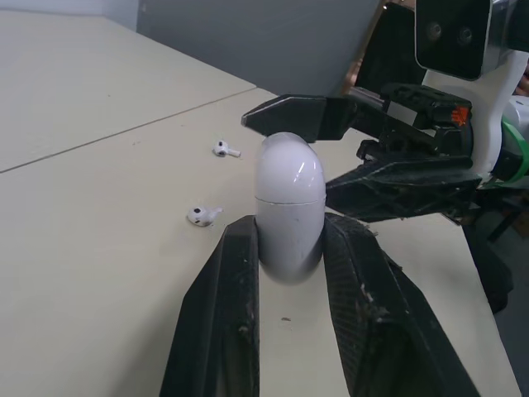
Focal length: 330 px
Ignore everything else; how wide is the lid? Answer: about 18 mm
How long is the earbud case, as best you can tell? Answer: about 43 mm
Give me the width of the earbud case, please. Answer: about 18 mm
